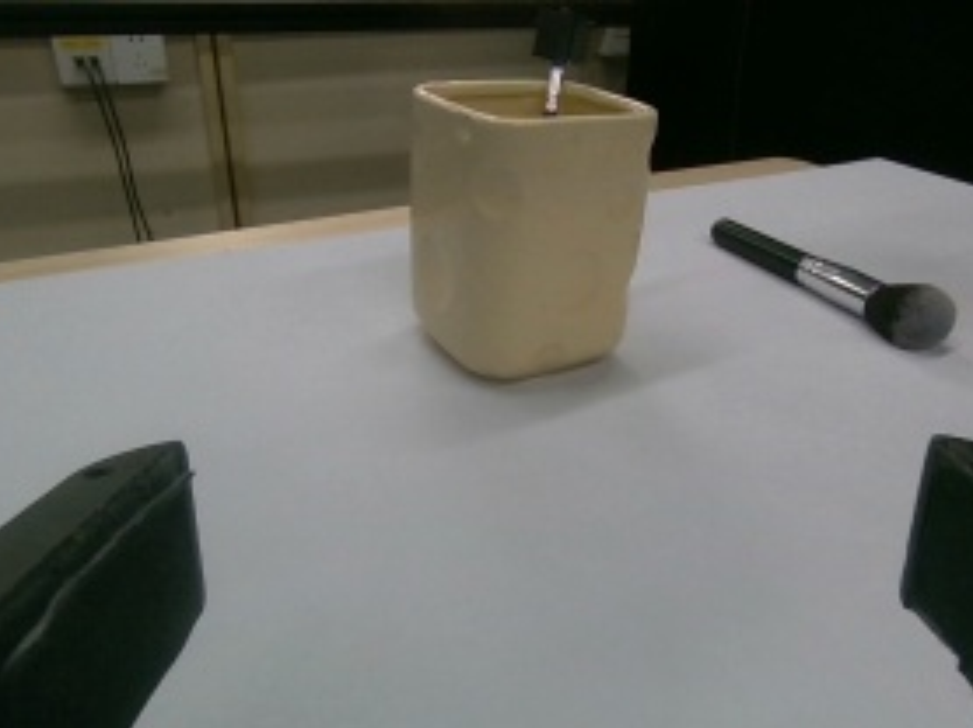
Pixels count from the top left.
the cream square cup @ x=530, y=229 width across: 9.5 cm
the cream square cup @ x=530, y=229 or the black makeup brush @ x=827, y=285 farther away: the black makeup brush
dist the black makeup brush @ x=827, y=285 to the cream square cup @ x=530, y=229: 21.0 cm
